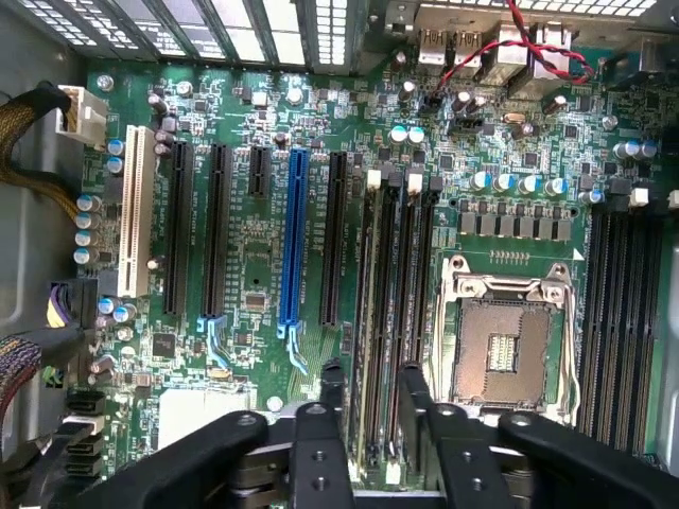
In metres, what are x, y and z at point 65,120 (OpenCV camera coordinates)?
(-0.127, -0.064, 0.191)

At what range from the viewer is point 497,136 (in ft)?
0.731

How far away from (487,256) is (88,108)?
21.3 cm

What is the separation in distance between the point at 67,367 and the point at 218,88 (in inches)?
6.23

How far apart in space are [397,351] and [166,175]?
0.154 meters

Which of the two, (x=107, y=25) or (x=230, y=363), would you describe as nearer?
(x=107, y=25)

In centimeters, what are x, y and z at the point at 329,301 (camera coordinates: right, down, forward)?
(-0.5, 2.2, 21.9)

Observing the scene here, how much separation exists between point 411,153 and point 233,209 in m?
0.099

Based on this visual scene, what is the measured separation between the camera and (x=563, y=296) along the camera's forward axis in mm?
221

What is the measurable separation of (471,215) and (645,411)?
0.145 m

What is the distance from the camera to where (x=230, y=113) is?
220mm

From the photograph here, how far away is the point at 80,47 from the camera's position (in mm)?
207

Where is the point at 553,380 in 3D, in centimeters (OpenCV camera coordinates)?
(11.7, 6.6, 22.6)

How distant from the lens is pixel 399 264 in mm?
221

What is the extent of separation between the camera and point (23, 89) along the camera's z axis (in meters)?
0.186

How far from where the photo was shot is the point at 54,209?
20.8 cm

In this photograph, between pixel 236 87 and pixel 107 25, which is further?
pixel 236 87

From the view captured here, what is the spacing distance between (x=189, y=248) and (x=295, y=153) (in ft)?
0.247

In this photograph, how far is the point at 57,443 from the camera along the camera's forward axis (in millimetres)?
201

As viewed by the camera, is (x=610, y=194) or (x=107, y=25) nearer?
(x=107, y=25)

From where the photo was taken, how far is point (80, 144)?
0.714 ft
